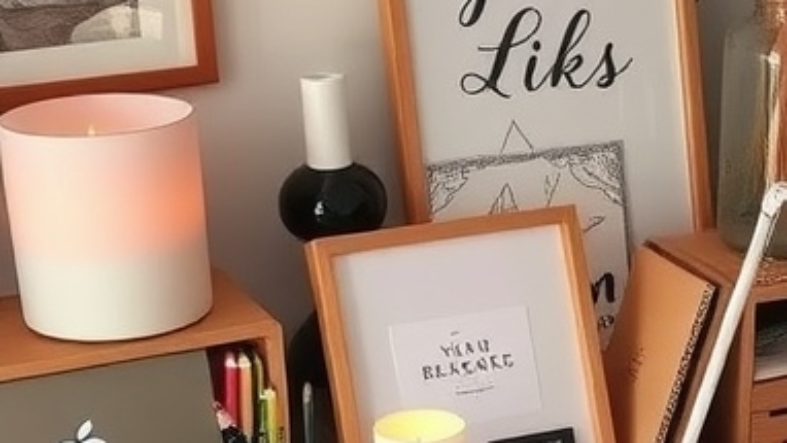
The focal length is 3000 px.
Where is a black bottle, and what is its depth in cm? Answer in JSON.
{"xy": [324, 200], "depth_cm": 207.4}
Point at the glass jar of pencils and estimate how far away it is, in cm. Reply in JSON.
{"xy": [783, 116], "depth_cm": 212.3}
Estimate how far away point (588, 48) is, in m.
2.207
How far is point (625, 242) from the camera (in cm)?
225.2
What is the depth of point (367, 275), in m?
2.048
